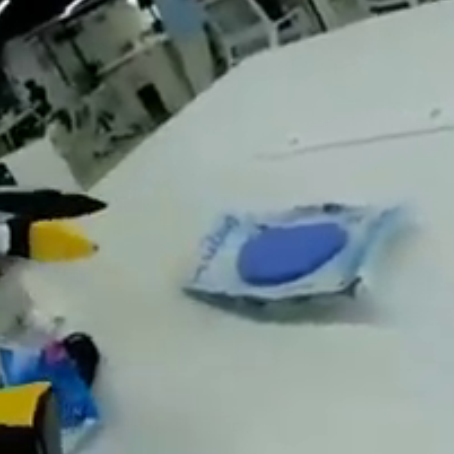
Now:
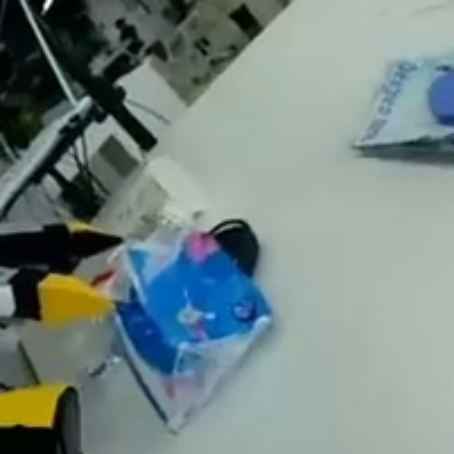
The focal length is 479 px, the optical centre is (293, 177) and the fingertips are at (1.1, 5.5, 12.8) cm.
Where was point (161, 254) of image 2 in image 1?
[24, 354]
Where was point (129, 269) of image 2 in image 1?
out of view
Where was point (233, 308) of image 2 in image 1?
[73, 407]
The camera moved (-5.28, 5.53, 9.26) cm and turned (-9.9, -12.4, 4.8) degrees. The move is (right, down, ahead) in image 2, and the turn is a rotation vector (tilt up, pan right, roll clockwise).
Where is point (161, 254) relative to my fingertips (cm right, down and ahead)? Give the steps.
In image 1: (24, 354)
Lens distortion: too large to triangulate
Depth ≈ 36.4 cm
Right of the camera ≈ -10.5 cm
Down from the camera ≈ 6.0 cm
Offset = (right, down, depth) - fingertips = (-10.5, 6.0, 36.4) - (1.1, 5.5, 12.8) = (-11.6, 0.5, 23.6) cm
Between the fingers? no
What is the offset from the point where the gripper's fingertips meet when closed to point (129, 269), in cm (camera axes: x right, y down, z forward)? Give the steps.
In image 1: out of view, so can't triangulate
Depth ≈ 34.6 cm
Right of the camera ≈ -12.6 cm
Down from the camera ≈ 7.0 cm
Offset = (right, down, depth) - fingertips = (-12.6, 7.0, 34.6) - (1.1, 5.5, 12.8) = (-13.7, 1.5, 21.8) cm
Between the fingers? no
